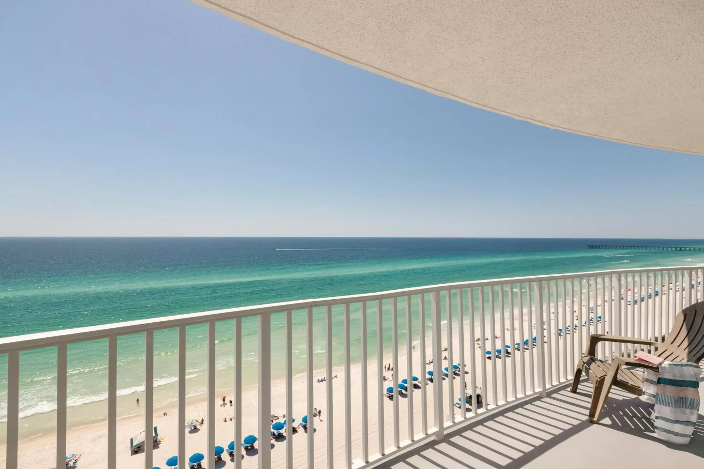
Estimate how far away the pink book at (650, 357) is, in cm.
201.4
